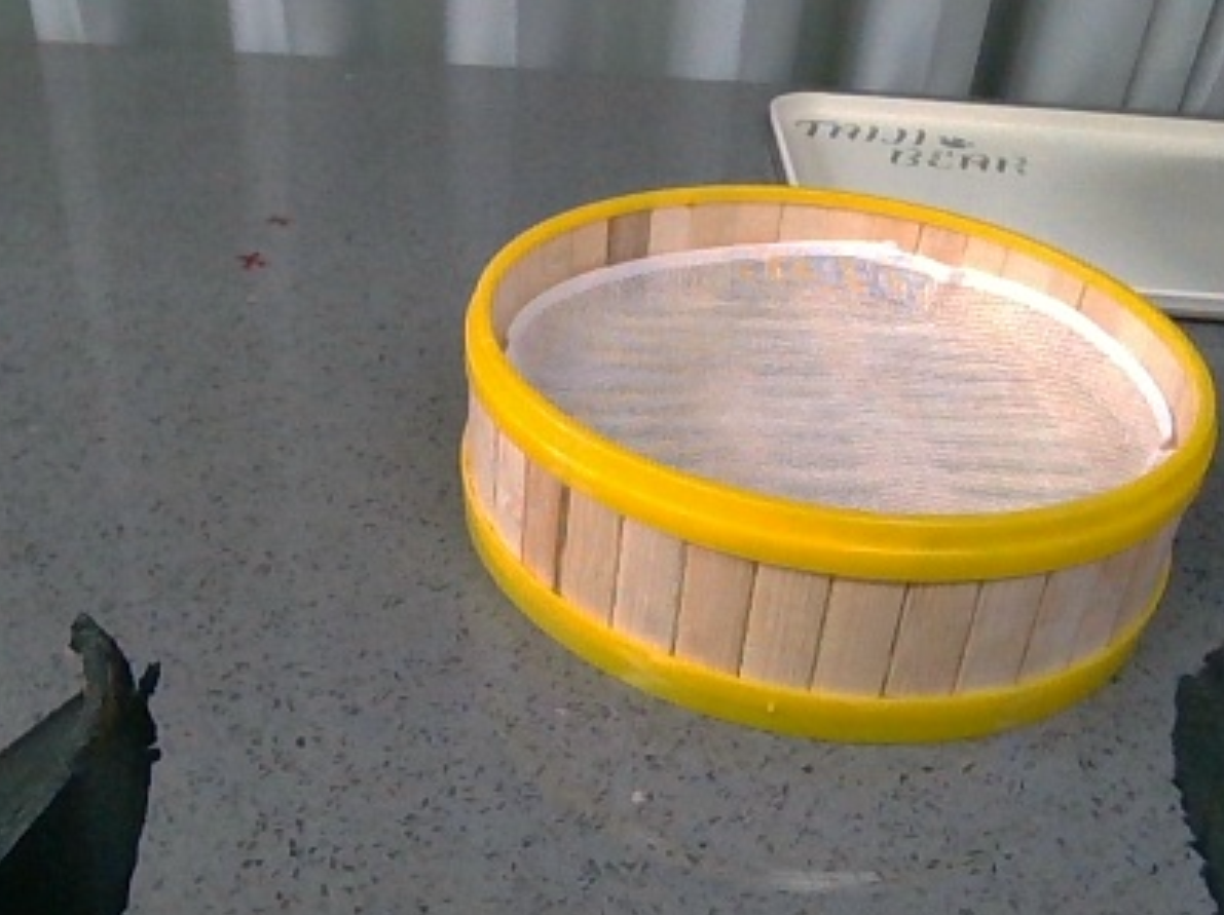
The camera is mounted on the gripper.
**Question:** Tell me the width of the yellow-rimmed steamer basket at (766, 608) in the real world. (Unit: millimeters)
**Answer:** The yellow-rimmed steamer basket at (766, 608): about 188 mm.

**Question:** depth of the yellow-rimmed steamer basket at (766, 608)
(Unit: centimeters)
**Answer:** Somewhere near 30.0 cm.

